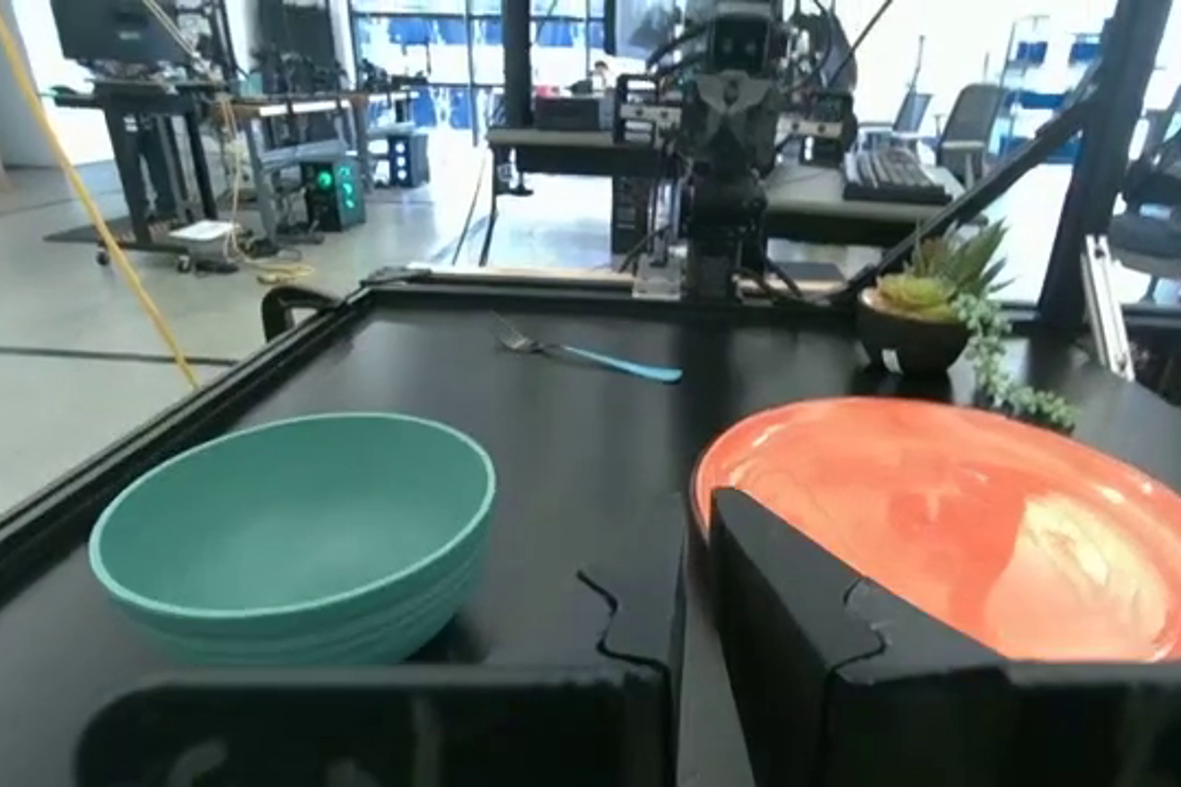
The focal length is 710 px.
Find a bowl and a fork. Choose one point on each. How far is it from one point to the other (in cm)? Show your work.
Bowl: pixel (287, 547), depth ≈ 33.9 cm
Fork: pixel (515, 339), depth ≈ 65.3 cm
Offset in the image plane ≈ 13.9 cm
Depth offset = 65.3 − 33.9 = 31.4 cm
Straight-line distance = √(offset in the image plane² + depth offset²) = √(13.9² + 31.4²) = 34.3 cm
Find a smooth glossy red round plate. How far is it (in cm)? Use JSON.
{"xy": [1026, 536], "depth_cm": 37.1}
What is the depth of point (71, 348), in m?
2.779
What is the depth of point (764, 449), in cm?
43.8
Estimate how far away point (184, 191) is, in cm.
412.1
